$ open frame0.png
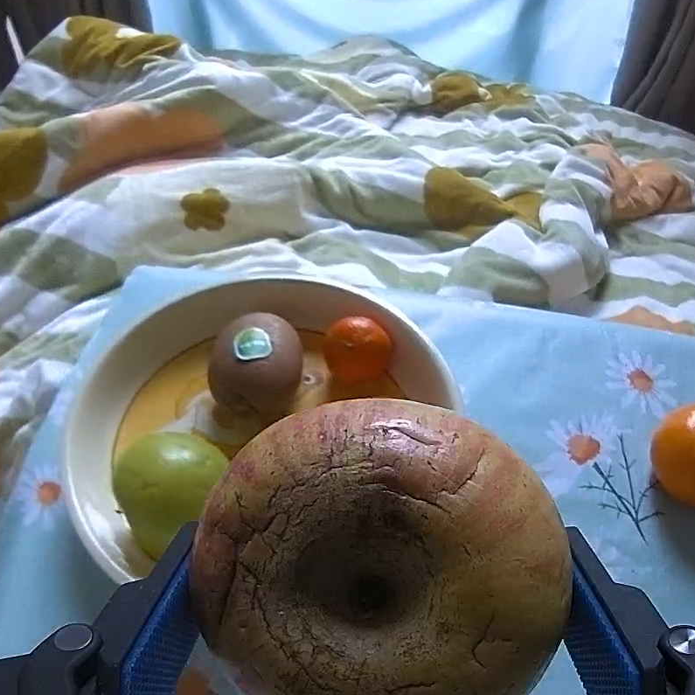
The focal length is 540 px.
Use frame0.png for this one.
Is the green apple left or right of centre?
left
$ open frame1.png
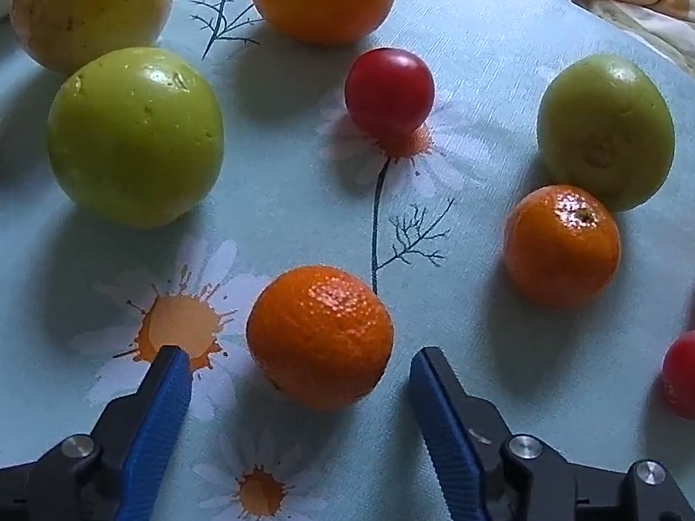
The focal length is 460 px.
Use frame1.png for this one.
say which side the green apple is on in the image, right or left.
left
